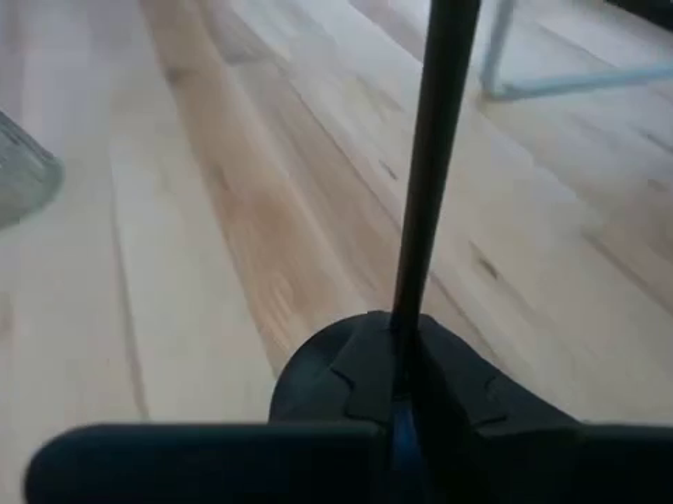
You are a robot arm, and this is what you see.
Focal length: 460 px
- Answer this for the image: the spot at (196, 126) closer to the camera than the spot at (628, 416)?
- No.
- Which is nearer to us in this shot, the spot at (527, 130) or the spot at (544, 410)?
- The spot at (544, 410).
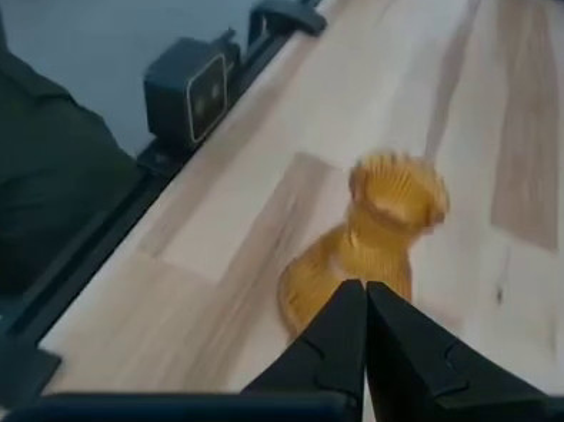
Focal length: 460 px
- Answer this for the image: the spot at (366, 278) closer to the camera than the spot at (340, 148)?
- Yes.
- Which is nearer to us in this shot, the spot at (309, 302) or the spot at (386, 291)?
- The spot at (386, 291).
